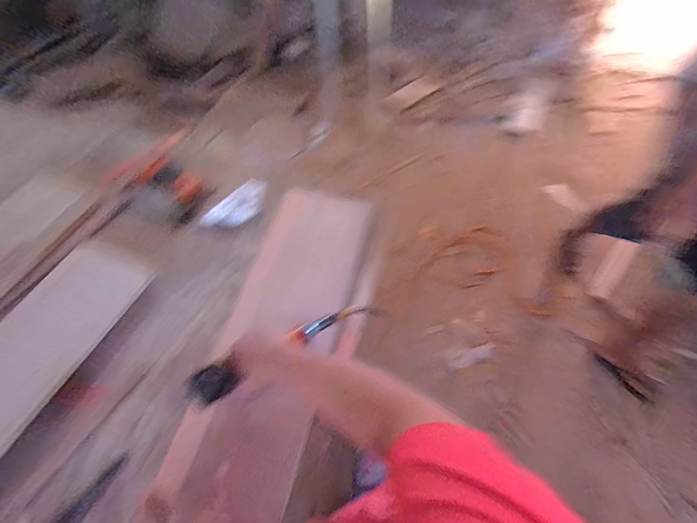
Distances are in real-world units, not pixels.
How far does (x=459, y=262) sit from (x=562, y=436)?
2.896 ft

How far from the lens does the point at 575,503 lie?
1267 millimetres

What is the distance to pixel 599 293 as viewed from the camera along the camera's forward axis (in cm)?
151.2

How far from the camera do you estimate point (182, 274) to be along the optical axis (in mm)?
769

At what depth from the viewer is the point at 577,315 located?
1534 mm

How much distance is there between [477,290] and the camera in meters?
1.641

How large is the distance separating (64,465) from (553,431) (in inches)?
62.90

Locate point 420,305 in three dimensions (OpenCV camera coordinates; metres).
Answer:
(0.375, 0.231, 1.646)

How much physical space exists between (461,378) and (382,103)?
1.830m

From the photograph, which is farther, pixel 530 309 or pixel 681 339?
pixel 530 309

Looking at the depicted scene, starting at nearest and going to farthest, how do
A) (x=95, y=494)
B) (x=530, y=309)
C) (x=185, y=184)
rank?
1. (x=95, y=494)
2. (x=185, y=184)
3. (x=530, y=309)

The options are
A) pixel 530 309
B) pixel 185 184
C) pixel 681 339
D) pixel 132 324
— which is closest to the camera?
pixel 132 324

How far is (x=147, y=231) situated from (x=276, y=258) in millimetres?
525

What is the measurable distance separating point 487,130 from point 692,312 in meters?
1.633

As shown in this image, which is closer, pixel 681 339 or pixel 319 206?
pixel 319 206

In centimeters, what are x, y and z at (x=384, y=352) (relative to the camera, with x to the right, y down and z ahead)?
(18.2, 46.1, 159.3)

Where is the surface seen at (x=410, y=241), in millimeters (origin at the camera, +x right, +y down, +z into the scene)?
(356, -117, 1800)

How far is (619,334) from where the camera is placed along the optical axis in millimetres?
1402

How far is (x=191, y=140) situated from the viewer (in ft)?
7.378

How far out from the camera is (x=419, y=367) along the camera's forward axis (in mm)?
1540

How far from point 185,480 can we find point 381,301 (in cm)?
122.6

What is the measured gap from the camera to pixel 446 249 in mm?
1768

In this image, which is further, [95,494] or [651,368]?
[651,368]
